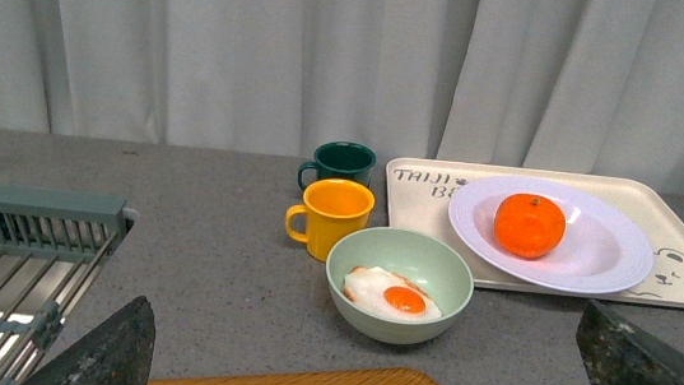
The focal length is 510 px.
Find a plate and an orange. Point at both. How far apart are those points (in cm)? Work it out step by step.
Plate: pixel (603, 256), depth ≈ 59.0 cm
Orange: pixel (529, 222), depth ≈ 55.3 cm
Gap across the image ≈ 11.0 cm
Depth gap = 59.0 − 55.3 = 3.7 cm
Straight-line distance = √(gap across the image² + depth gap²) = √(11.0² + 3.7²) = 11.6 cm
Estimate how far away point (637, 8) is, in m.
0.603
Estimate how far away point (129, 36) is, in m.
0.699
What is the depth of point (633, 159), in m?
0.724
